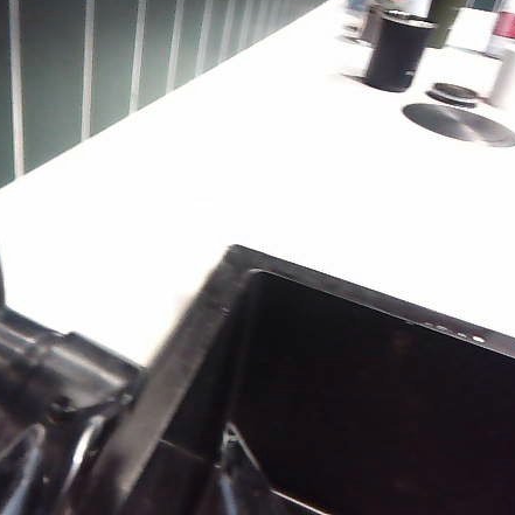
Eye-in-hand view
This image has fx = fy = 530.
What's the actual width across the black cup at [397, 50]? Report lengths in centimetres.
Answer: That'd be about 7.3cm.
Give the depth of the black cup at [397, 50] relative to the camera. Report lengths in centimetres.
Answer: It's about 82.3cm away.
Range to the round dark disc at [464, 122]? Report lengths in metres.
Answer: Around 0.767m.
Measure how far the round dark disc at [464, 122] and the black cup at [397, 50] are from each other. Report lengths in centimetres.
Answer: Just about 15.3cm.
